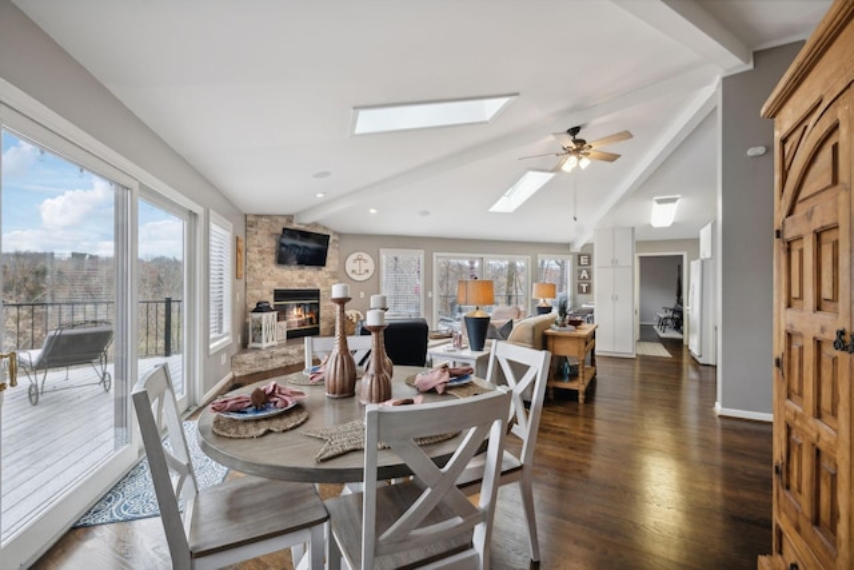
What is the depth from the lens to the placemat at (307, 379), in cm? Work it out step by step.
Edge pixels: (285, 379), (323, 379)
True size parallel to the image plane ~ 19.2 cm
Size in the image = 323 - 285 = 38 px
Focal length ~ 390 px
Distance = focal length * true size / size in the image = 390 * 19.2 / 38 = 197.1 cm
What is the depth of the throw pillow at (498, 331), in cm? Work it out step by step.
Edge pixels: (488, 329), (512, 329)
True size parallel to the image plane ~ 30.4 cm
Size in the image = 512 - 488 = 24 px
Distance = focal length * true size / size in the image = 390 * 30.4 / 24 = 494.0 cm
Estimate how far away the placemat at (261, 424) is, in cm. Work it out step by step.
Edge pixels: (211, 428), (309, 417)
True size parallel to the image plane ~ 33.1 cm
Size in the image = sqrt((309 - 211)**2 + (428 - 417)**2) = 99 px
Distance = focal length * true size / size in the image = 390 * 33.1 / 99 = 130.4 cm
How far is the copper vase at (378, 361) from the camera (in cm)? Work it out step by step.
Edge pixels: (376, 326), (376, 403)
True size parallel to the image plane ~ 30.0 cm
Size in the image = 403 - 326 = 77 px
Distance = focal length * true size / size in the image = 390 * 30.0 / 77 = 151.9 cm
